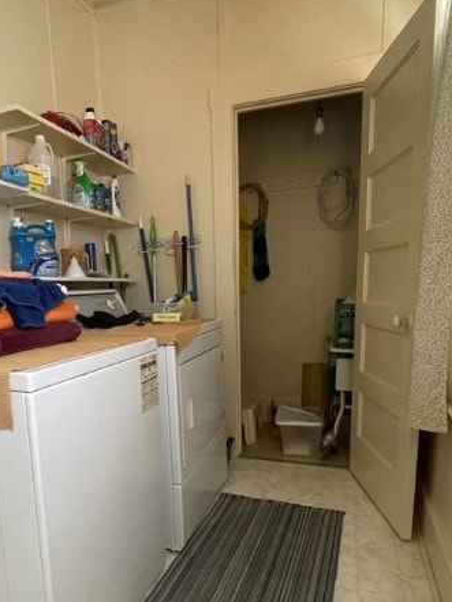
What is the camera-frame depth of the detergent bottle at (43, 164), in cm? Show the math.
Opposite edges: (37, 134), (56, 196)
Physical size across the line of sight: about 29.5 cm
Size in the image = sqrt((56 - 37)^2 + (196 - 134)^2) = 65 px
Focal length: about 420 px
Depth = focal length * physical size / size in the image = 420 * 29.5 / 65 = 190.6 cm
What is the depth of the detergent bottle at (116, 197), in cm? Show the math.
Opposite edges: (114, 177), (117, 217)
Physical size across the line of sight: about 23.7 cm
Size in the image = sqrt((117 - 114)^2 + (217 - 177)^2) = 40 px
Depth = focal length * physical size / size in the image = 420 * 23.7 / 40 = 248.8 cm
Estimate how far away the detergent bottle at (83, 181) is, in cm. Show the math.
Opposite edges: (82, 161), (82, 206)
Physical size across the line of sight: about 24.4 cm
Size in the image = 206 - 161 = 45 px
Depth = focal length * physical size / size in the image = 420 * 24.4 / 45 = 227.7 cm
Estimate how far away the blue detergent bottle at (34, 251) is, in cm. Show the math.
Opposite edges: (46, 219), (46, 277)
Physical size across the line of sight: about 26.5 cm
Size in the image = 277 - 219 = 58 px
Depth = focal length * physical size / size in the image = 420 * 26.5 / 58 = 191.9 cm
